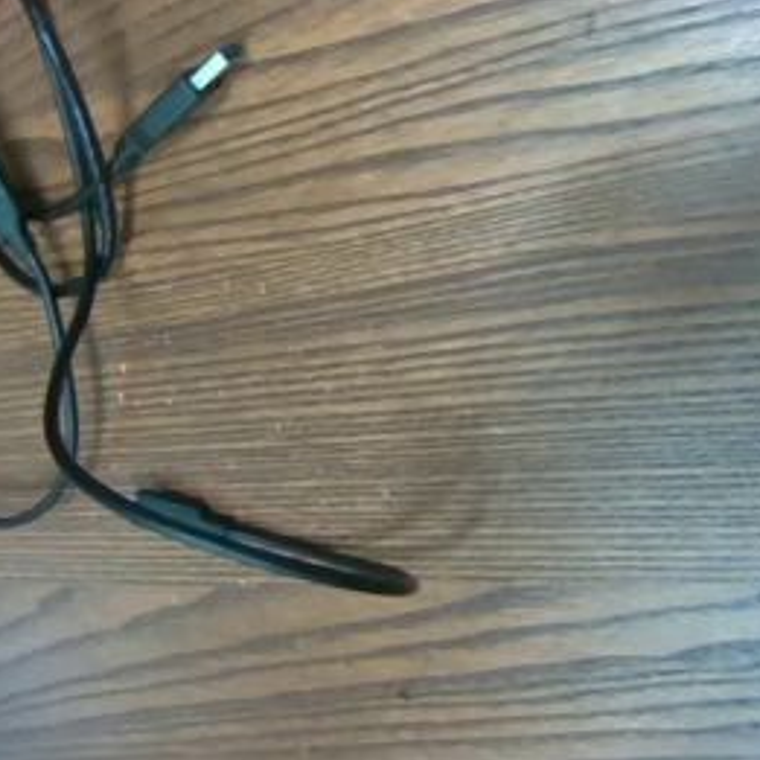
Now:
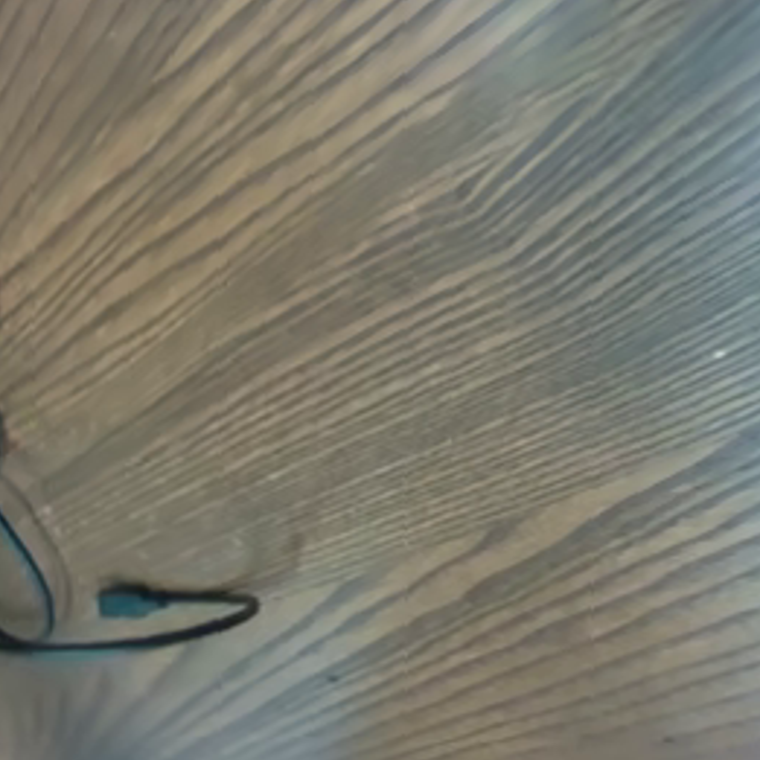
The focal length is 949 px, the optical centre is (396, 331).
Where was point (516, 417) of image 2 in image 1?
out of view
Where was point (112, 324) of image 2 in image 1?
[387, 172]
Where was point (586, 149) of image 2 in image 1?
out of view
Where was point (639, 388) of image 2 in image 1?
out of view
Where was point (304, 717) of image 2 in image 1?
[330, 727]
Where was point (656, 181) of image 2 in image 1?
out of view
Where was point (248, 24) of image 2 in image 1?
out of view
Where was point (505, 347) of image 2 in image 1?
out of view
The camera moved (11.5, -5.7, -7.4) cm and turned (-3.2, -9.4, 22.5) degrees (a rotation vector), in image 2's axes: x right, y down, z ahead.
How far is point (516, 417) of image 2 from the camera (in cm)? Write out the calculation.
In image 1: out of view, so can't triangulate
Depth by eye ≈ 26.4 cm
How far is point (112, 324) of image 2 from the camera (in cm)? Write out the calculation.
In image 1: (387, 172)
Lens distortion: small
Without the rotation = (387, 172) rotated by (3.2, 9.4, -22.5) degrees = (468, 102)
Disparity in x = 468 - 112 = 356 px
Pixels from centre = 468 - 396 = 72 px
Depth = (focal length · move right - pixels from centre · move ahead) / disparity = (949 · 11.5 - 72 · (-7.4)) / 356 = (10913.5 - (-532.8)) / 356 = 11446.3 / 356 = 32.2 cm
